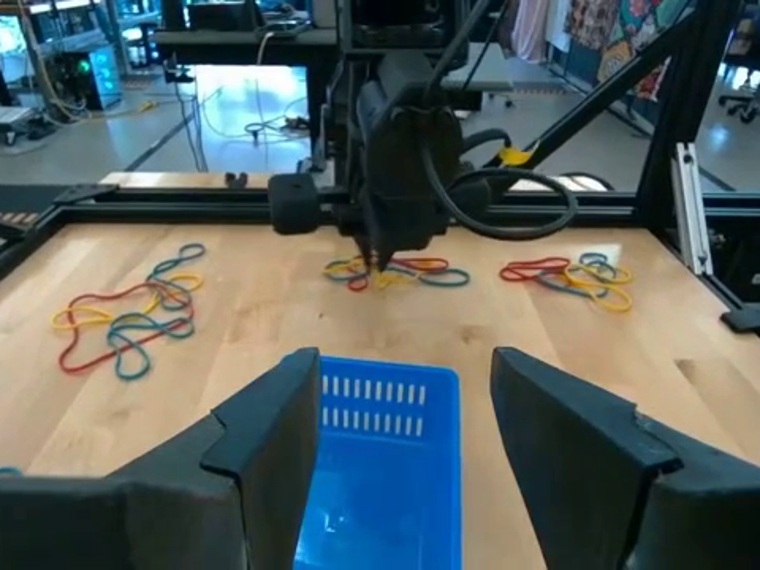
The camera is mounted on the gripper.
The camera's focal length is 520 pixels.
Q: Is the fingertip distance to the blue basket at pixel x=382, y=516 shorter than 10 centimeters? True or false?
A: false
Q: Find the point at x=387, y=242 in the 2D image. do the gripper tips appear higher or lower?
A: lower
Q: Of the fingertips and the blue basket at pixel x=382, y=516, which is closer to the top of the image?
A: the fingertips
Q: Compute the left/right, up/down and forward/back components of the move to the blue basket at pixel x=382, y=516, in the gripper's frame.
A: 0.2 centimeters to the right, 17.0 centimeters down and 13.8 centimeters forward
